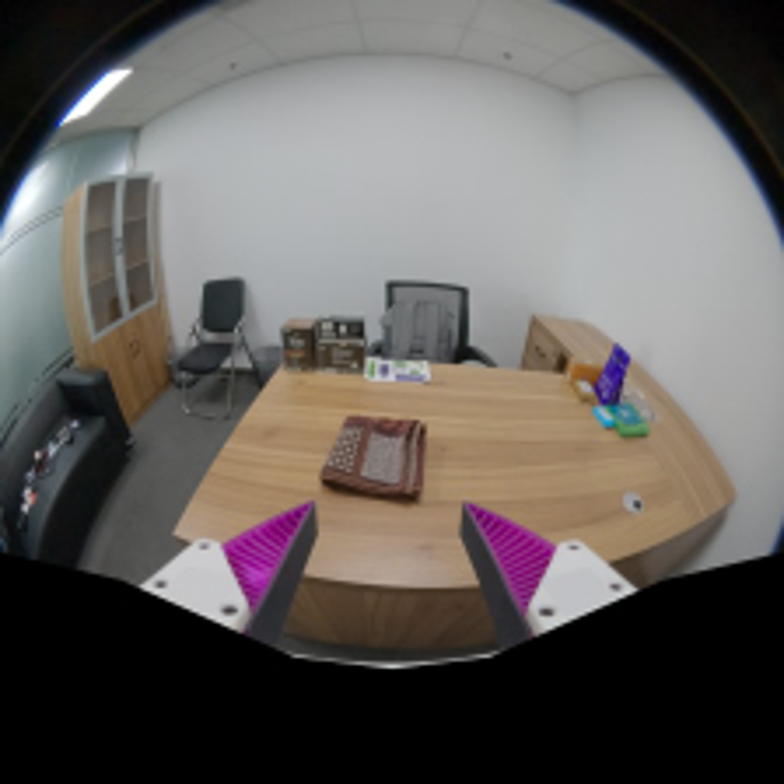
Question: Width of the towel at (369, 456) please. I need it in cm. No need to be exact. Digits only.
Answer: 17

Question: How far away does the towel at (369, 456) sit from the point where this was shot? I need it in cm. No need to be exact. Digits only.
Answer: 57

